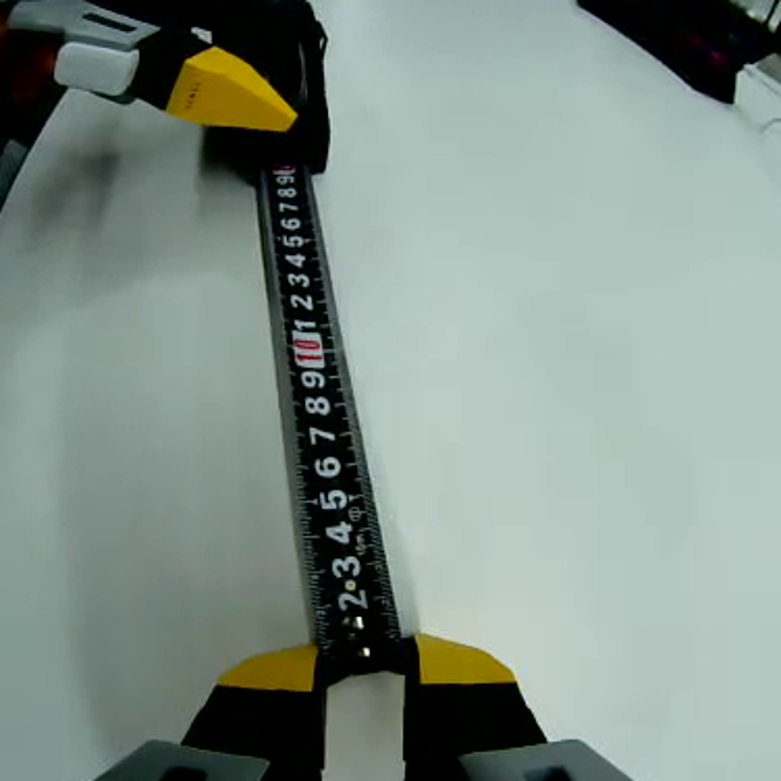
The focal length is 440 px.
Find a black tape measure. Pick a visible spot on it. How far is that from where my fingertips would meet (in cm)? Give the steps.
Where the fingertips would meet: at (378, 625), depth ≈ 12.5 cm
Black tape measure: at (354, 615), depth ≈ 10.9 cm
Forward = object depth − fingertip depth = 10.9 − 12.5 = -1.6 cm
Right of the fingertips ≈ -0.7 cm
Down from the fingertips ≈ -1.1 cm
Straight-line distance = √(forward² + right² + down²) = √((-1.6)² + (-0.7)² + (-1.1)²) = 2.1 cm
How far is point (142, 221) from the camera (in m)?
0.18
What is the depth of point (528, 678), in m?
0.12
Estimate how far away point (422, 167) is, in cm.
17.9
